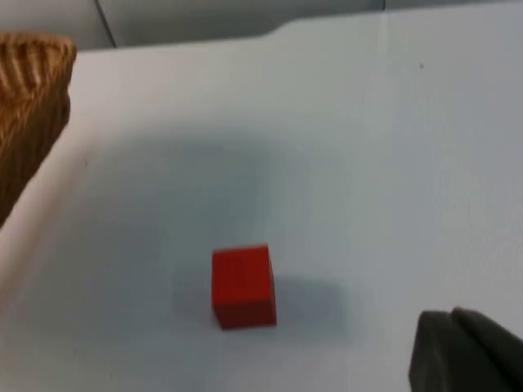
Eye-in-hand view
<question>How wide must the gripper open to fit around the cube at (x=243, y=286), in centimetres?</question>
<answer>5.1 centimetres</answer>
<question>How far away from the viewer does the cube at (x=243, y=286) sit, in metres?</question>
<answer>0.403 metres</answer>
